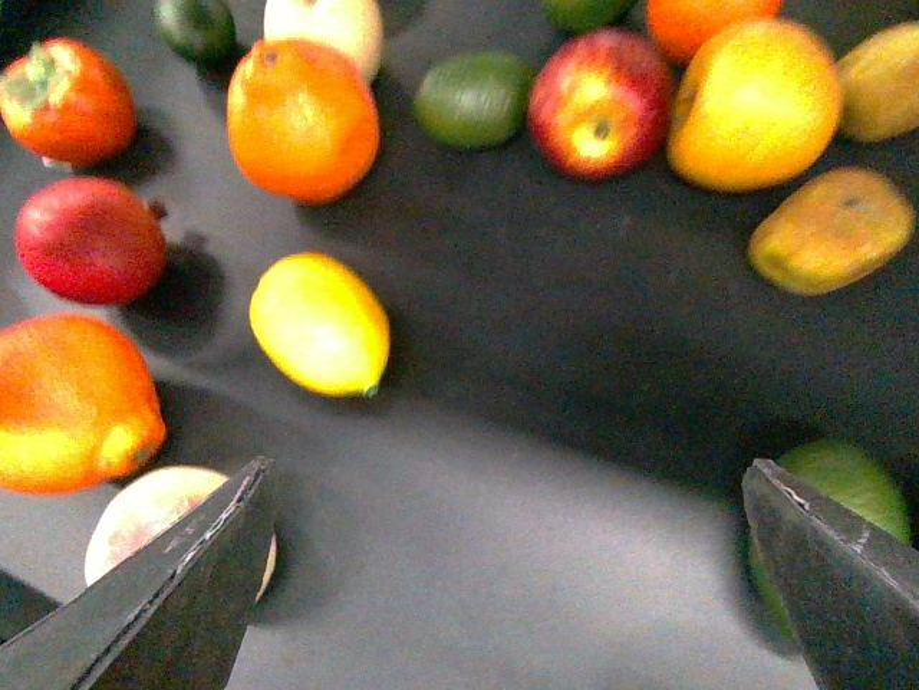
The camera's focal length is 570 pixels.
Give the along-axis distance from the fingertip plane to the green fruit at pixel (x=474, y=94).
about 30.9 centimeters

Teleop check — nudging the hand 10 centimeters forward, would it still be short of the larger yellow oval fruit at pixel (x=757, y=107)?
yes

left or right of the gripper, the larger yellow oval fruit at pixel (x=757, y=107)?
right

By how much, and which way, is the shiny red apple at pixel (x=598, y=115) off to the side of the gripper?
6.7 centimeters to the right

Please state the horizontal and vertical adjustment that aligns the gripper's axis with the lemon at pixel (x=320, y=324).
7.8 centimeters to the left, then 6.1 centimeters down

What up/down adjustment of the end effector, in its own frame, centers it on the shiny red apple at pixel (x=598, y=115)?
2.5 centimeters up

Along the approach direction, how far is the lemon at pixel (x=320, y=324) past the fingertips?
about 17.8 centimeters

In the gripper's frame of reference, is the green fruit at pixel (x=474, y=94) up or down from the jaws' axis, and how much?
3.1 centimeters up

